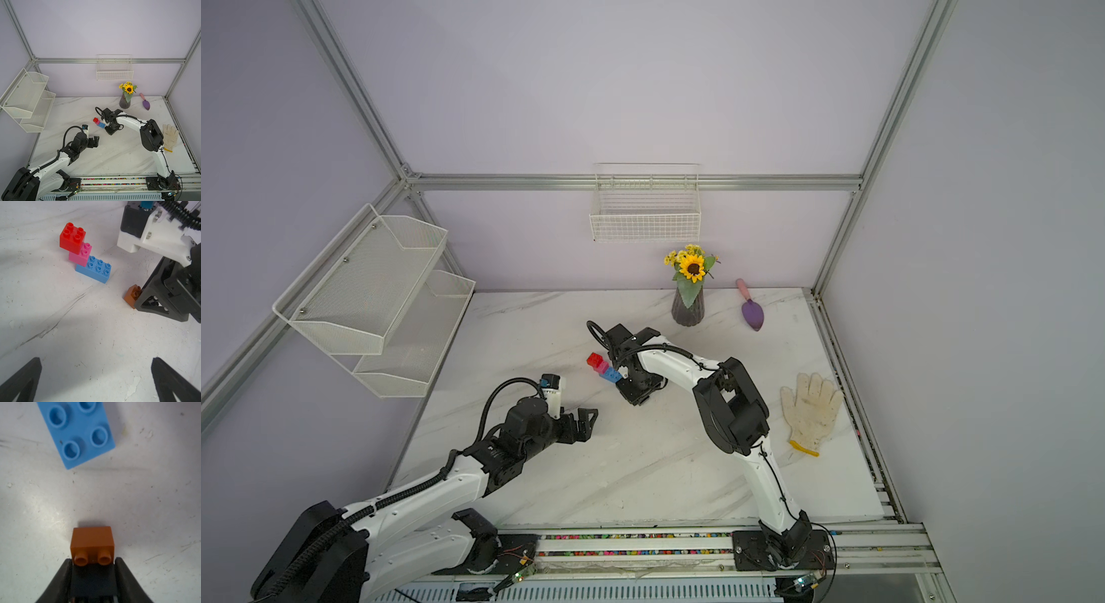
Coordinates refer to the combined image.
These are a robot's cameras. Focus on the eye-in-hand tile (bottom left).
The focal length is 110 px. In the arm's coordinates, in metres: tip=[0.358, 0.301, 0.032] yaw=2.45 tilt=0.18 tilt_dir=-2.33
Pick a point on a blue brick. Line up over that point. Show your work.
Blue brick: pixel (81, 433)
Where the gripper would land: (92, 551)
Gap right in the picture ≈ -0.007 m
Gap up in the picture ≈ 0.090 m
Picture right, in the arm's axes = (cos(yaw), sin(yaw)) = (cos(2.45), sin(2.45)) = (-0.770, 0.638)
Picture up, in the arm's axes = (-sin(yaw), cos(yaw)) = (-0.638, -0.770)
Move = gap right * picture right + gap up * picture up = -0.007 * (-0.770, 0.638) + 0.090 * (-0.638, -0.770) = (-0.052, -0.074) m
New position = tip + move = (0.358, 0.301) + (-0.052, -0.074) = (0.306, 0.227) m
Length of the move = sqrt((-0.052)^2 + (-0.074)^2) = 0.090 m
Already lined up (within 0.02 m)? 0.090 >= 0.02, so no
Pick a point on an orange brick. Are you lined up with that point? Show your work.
Orange brick: pixel (93, 539)
Where the gripper would land: (92, 551)
Gap right in the picture ≈ 0.000 m
Gap up in the picture ≈ 0.026 m
Picture right, in the arm's axes = (cos(yaw), sin(yaw)) = (cos(2.45), sin(2.45)) = (-0.770, 0.638)
Picture up, in the arm's axes = (-sin(yaw), cos(yaw)) = (-0.638, -0.770)
Move = gap right * picture right + gap up * picture up = 0.000 * (-0.770, 0.638) + 0.026 * (-0.638, -0.770) = (-0.017, -0.020) m
New position = tip + move = (0.358, 0.301) + (-0.017, -0.020) = (0.341, 0.281) m
Length of the move = sqrt((-0.017)^2 + (-0.020)^2) = 0.026 m
Lined up (within 0.02 m)? 0.026 >= 0.02, so no
